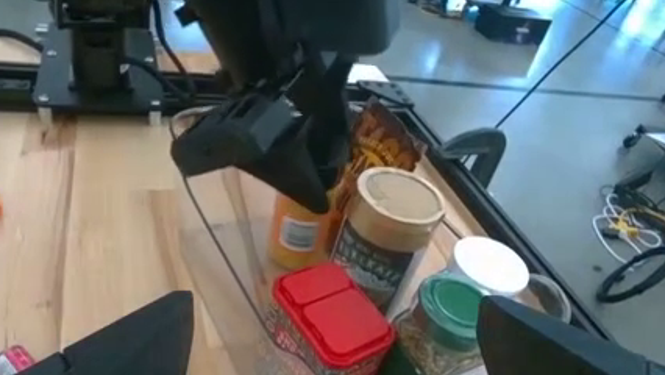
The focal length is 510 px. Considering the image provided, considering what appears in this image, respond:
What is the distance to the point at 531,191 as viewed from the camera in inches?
93.89

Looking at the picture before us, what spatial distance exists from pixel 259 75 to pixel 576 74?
417.1 cm

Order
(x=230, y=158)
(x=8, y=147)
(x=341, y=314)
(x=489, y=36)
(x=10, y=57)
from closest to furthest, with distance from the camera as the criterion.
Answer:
(x=230, y=158)
(x=341, y=314)
(x=8, y=147)
(x=10, y=57)
(x=489, y=36)

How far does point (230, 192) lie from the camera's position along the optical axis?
0.47 meters

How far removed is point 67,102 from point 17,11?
31.5 cm

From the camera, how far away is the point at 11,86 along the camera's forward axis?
0.48 metres

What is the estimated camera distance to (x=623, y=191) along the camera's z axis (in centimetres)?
250.5

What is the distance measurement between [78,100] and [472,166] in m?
0.45

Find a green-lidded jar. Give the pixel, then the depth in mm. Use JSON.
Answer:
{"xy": [444, 316], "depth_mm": 254}

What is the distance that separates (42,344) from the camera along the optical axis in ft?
0.99

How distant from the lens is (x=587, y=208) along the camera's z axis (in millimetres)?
2366

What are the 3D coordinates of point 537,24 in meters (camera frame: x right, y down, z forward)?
(1.633, -1.297, 4.259)

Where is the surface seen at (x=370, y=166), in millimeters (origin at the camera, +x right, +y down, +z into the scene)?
(29, -16, 397)

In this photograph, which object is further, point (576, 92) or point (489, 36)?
point (489, 36)

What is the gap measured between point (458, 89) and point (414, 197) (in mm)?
2995

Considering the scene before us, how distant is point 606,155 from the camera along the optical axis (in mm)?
2885

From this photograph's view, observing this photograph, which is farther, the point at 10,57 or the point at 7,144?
the point at 10,57

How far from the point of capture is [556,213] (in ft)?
7.48
